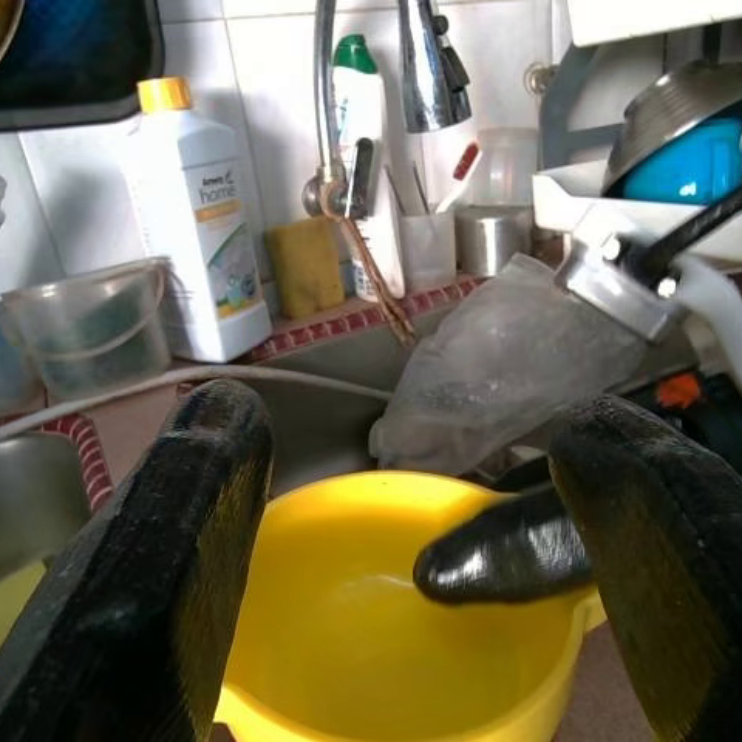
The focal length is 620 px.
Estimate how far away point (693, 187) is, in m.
0.61
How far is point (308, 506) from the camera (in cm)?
22.6
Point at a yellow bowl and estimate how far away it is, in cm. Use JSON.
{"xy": [343, 656], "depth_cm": 20.3}
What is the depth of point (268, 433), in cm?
10.1
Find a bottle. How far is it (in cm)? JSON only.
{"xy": [183, 155], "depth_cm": 46.6}
